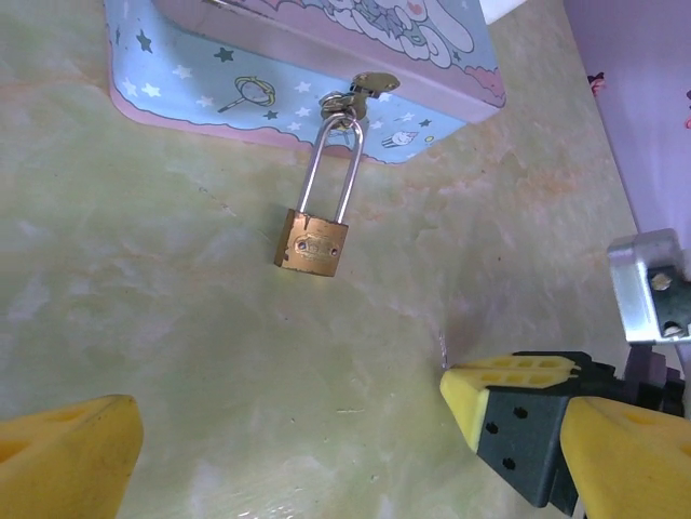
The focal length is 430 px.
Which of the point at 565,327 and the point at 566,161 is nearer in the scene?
the point at 565,327

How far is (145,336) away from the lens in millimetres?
152

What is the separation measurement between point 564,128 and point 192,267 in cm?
45.7

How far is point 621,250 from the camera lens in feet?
0.530

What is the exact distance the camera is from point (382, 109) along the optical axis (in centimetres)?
19.5

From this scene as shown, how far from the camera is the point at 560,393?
0.176m

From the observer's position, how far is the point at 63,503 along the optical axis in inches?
2.73

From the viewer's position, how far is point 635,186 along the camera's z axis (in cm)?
59.8

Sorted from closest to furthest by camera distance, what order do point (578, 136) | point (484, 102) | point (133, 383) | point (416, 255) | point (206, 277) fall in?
1. point (133, 383)
2. point (206, 277)
3. point (484, 102)
4. point (416, 255)
5. point (578, 136)

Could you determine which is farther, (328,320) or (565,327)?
(565,327)

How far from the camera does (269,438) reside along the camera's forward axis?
6.69 inches

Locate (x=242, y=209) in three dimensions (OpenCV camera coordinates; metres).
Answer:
(-0.046, -0.022, 0.191)

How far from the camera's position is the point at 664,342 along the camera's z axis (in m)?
0.155

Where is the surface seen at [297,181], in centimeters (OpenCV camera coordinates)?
(-2.4, -3.9, 21.5)

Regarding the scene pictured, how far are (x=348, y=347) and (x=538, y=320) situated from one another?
0.620 feet

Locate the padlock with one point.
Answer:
(313, 244)

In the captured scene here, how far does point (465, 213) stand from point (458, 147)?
0.180 ft

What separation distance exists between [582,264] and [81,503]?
0.431m
